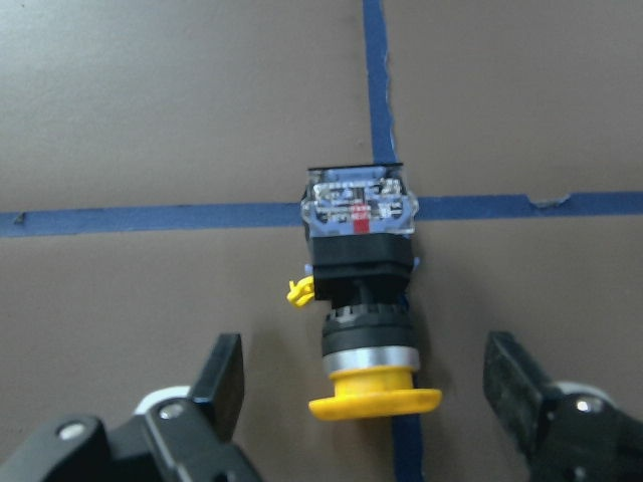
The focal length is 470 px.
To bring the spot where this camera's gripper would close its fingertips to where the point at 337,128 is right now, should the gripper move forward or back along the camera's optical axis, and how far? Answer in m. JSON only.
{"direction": "forward", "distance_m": 0.031}

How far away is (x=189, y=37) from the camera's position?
0.20 m

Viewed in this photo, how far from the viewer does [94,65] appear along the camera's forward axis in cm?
19.8

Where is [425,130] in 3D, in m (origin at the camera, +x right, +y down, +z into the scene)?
(0.039, -0.044, 0.190)

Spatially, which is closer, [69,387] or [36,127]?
[69,387]

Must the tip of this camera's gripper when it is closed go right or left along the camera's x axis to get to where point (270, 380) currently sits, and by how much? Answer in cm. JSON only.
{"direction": "left", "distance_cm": 3.1}

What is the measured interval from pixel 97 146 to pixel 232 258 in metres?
0.07

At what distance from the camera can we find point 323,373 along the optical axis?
158 mm

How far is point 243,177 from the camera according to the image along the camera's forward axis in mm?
182

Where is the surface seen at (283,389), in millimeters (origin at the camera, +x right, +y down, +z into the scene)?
(-15, 50, 156)

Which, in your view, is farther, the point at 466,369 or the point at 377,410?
the point at 466,369

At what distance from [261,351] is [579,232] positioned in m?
0.12

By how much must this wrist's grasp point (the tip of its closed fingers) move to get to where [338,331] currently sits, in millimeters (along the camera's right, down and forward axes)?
(-9, -12, -23)

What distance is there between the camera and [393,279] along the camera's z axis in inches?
5.61

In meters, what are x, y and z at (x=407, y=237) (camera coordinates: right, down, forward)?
(0.024, -0.001, 0.146)

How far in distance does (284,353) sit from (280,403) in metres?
0.02

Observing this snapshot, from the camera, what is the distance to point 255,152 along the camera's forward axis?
186 mm

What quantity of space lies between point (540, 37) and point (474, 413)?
161 mm

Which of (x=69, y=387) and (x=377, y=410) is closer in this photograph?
(x=377, y=410)

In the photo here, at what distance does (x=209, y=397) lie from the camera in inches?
4.51

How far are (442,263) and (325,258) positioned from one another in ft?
0.17

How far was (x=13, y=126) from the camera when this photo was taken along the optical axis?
7.42 inches

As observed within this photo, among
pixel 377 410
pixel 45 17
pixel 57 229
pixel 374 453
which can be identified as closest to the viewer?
pixel 377 410

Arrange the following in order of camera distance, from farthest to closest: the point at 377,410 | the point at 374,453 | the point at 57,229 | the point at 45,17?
the point at 45,17 > the point at 57,229 > the point at 374,453 > the point at 377,410

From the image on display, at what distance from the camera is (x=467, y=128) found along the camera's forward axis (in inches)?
7.50

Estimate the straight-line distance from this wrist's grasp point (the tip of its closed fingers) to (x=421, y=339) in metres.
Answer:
0.02

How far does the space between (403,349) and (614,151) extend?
0.13 metres
